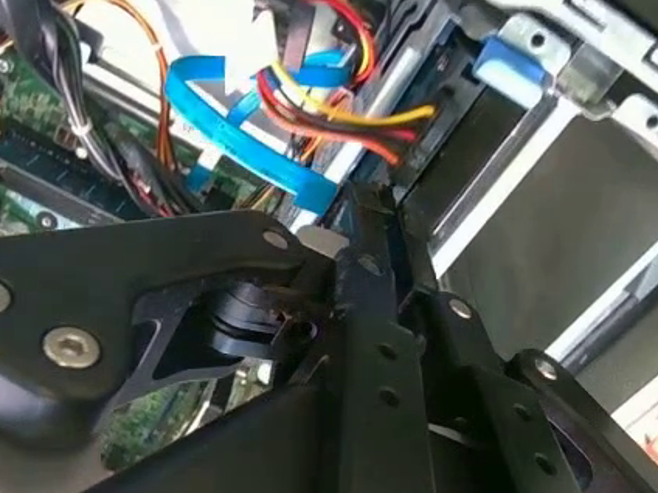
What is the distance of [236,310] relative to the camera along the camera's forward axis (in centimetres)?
10.8

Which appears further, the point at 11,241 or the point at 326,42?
the point at 326,42

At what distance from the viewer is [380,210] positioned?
151 mm

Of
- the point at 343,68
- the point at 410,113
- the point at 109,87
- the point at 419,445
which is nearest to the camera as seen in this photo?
the point at 419,445

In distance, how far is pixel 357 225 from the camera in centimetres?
13.6

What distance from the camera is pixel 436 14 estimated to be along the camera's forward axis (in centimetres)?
16.5

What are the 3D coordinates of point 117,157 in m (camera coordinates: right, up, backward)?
(-0.088, 0.037, -0.257)

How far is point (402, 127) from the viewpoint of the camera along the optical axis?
0.506ft

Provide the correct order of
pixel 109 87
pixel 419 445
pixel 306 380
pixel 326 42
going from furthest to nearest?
pixel 109 87, pixel 326 42, pixel 306 380, pixel 419 445

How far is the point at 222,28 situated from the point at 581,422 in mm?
254

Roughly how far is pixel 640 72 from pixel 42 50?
193mm

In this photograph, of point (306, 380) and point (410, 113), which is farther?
point (410, 113)

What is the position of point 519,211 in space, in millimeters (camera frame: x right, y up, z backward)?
(89, 16, -288)

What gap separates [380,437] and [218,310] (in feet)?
0.146

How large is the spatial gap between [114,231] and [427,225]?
0.102 m

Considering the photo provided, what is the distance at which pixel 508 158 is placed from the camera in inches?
6.40

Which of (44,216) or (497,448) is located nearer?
(497,448)

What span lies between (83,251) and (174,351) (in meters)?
0.026

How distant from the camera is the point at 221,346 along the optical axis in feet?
0.353

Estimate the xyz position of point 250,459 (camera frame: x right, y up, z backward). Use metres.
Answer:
(-0.009, -0.025, -0.071)

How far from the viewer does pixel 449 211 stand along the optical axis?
172 millimetres

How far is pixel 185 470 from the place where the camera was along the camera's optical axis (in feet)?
0.215

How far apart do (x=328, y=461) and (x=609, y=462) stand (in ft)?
0.182
